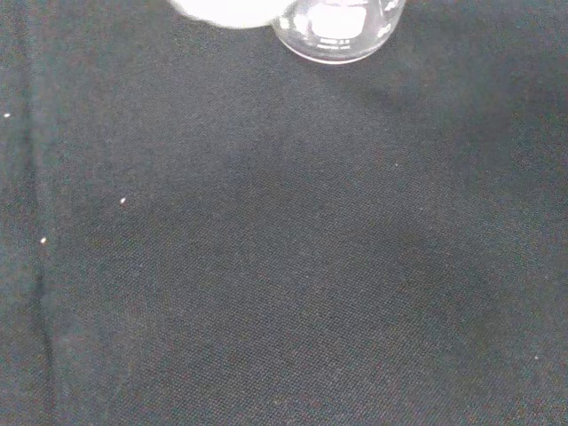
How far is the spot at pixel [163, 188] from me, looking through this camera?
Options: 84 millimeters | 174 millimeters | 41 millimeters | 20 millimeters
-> 174 millimeters
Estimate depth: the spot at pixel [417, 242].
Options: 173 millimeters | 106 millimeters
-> 173 millimeters
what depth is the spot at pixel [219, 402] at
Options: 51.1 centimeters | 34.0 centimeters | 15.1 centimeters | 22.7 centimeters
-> 15.1 centimeters
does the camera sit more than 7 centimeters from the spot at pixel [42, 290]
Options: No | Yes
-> Yes
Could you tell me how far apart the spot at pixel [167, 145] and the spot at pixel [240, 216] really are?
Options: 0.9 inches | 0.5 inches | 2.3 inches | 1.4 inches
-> 1.4 inches
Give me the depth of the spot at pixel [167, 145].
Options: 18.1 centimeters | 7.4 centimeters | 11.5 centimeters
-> 18.1 centimeters
